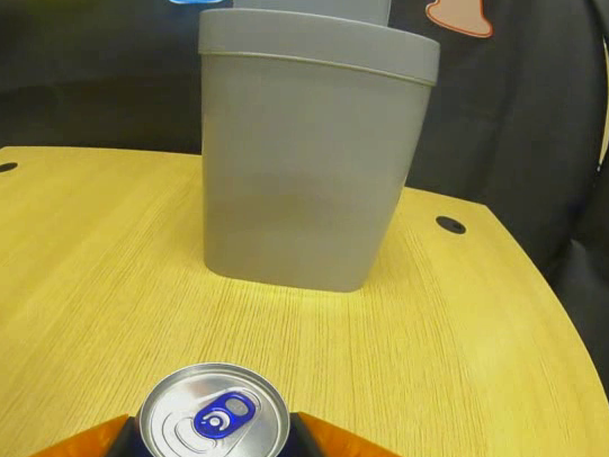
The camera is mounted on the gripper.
- the upright pop can at (213,433) further than 20 centimeters from cam
- no
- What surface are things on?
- A light wood-grain table
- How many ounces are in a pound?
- There are 16 ounces in a pound.
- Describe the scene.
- A grey plastic bin stands on a light wood-grain table in front of a dark backdrop. In the foreground, a silver-topped can with a blue tab sits between orange and black gripper fingers.
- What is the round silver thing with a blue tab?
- A drink can
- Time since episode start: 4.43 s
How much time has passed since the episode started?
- 4.43 s
